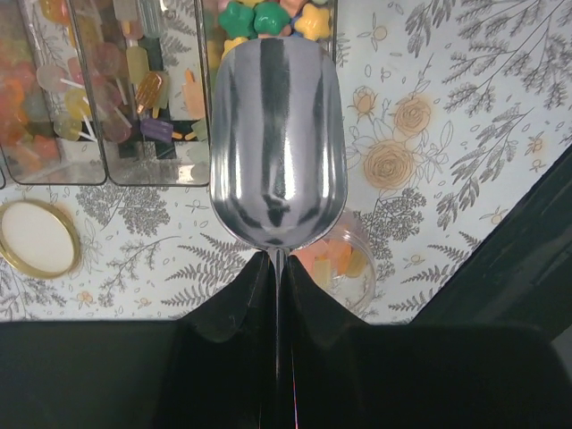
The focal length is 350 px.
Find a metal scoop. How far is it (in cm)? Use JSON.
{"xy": [279, 174], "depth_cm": 12.3}
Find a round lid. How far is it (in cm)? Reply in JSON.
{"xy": [38, 237], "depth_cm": 34.8}
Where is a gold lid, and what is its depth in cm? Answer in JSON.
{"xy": [66, 222], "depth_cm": 33.4}
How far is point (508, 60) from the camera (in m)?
0.25
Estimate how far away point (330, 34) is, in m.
0.23
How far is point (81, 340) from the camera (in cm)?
3.3
